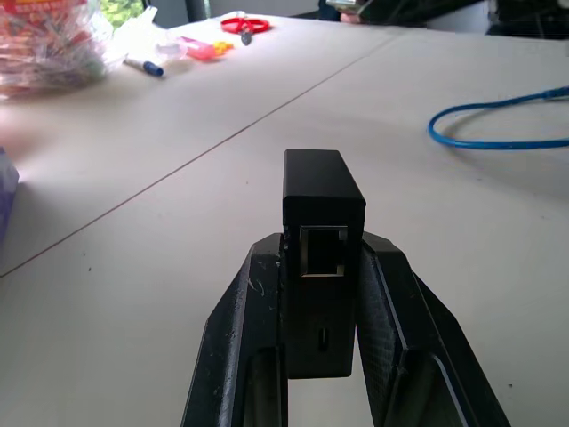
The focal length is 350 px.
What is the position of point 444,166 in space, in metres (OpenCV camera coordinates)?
(0.104, -0.031, 0.224)

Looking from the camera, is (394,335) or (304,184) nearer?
(394,335)

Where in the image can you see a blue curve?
(498, 145)

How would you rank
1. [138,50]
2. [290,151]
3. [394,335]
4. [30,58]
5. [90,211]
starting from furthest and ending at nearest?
[138,50], [30,58], [90,211], [290,151], [394,335]

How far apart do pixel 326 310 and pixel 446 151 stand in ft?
0.641

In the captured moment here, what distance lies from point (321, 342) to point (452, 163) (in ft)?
0.598

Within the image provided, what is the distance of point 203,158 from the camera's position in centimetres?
25.2

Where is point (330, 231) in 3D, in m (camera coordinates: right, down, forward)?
(0.011, 0.004, 0.082)

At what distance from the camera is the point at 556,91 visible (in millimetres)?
293

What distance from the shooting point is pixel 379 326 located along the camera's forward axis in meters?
0.068

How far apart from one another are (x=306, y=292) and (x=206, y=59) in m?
0.451

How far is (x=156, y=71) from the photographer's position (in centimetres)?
41.0

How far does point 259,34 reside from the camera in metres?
0.560

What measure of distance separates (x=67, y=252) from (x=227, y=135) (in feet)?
0.469

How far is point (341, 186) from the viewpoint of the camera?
8.6cm

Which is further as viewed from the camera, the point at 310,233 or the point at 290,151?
the point at 290,151

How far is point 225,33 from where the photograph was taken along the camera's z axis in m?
0.578

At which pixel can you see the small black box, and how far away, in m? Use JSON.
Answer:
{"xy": [322, 233], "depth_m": 0.082}

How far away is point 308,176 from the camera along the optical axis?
92 mm
